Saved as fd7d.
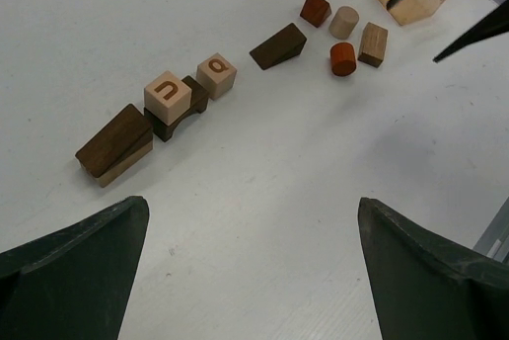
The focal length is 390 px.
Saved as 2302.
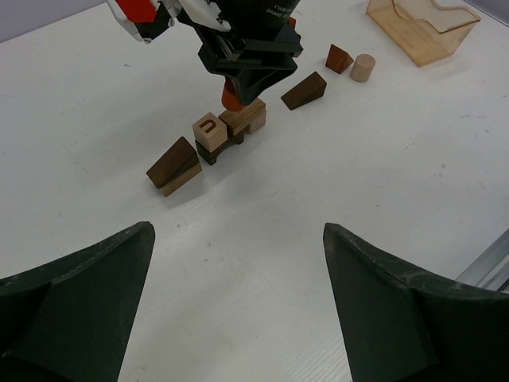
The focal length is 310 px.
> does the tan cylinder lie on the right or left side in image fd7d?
right
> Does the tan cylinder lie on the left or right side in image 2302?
right
